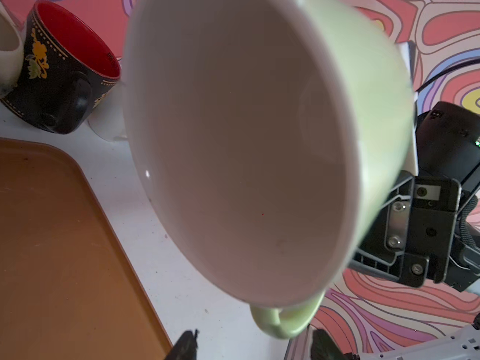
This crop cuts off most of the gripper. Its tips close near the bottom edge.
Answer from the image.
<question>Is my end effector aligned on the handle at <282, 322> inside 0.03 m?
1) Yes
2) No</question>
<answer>1</answer>
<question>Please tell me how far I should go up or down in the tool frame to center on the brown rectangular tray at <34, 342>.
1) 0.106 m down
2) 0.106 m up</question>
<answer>1</answer>
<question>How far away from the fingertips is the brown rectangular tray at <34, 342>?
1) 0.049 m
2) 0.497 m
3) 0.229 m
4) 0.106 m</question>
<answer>3</answer>
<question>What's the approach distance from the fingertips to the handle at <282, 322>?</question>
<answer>0.006 m</answer>
